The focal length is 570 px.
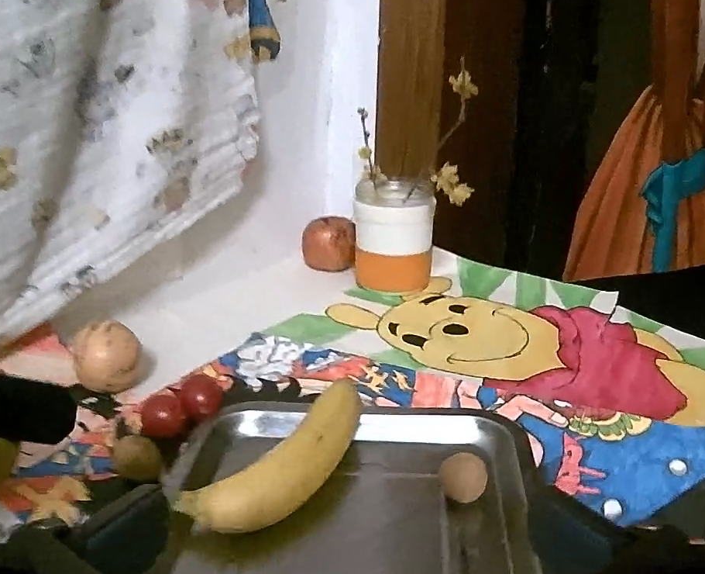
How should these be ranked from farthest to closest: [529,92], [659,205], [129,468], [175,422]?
[659,205], [529,92], [175,422], [129,468]

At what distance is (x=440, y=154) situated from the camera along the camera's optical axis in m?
0.623

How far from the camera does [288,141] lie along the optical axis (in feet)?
2.083

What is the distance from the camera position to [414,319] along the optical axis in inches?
21.35

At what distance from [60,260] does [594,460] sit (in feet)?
1.356

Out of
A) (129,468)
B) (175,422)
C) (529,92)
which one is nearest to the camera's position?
(129,468)

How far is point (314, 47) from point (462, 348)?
0.382 metres

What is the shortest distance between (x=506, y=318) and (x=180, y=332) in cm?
30.0

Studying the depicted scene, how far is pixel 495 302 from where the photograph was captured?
1.843 ft

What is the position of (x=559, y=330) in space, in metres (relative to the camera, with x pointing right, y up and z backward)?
(0.190, -0.037, -0.508)

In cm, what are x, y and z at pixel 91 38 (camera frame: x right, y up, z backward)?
(-20.0, 19.8, -38.9)

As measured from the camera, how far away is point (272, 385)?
0.422 m

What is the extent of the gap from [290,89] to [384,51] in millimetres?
112

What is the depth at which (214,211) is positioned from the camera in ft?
1.881

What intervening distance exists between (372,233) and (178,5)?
11.24 inches

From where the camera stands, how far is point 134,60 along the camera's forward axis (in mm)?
436

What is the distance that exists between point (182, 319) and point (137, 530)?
0.437 meters

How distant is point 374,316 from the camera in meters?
0.540

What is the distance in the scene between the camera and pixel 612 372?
1.459ft

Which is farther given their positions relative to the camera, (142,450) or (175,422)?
(175,422)

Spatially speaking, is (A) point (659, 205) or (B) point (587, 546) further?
(A) point (659, 205)

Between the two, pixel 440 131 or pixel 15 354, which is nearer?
pixel 15 354

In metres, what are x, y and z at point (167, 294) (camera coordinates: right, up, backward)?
(-0.180, -0.005, -0.547)
